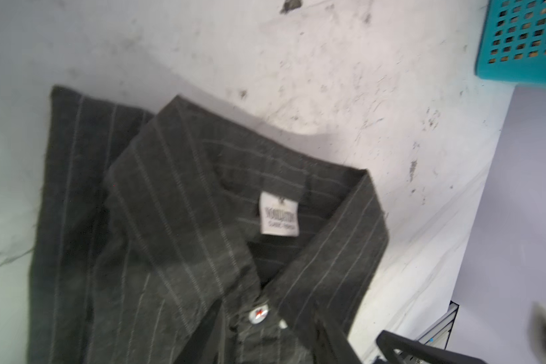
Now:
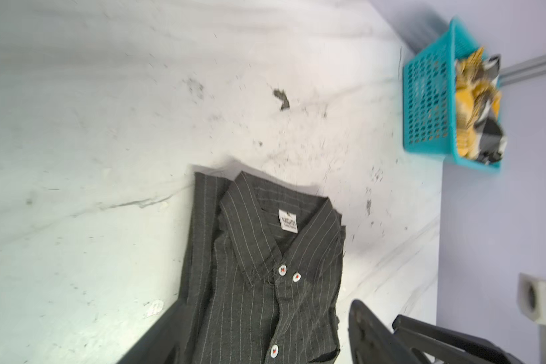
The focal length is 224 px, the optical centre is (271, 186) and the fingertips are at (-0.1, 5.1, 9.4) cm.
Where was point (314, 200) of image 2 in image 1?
[338, 174]
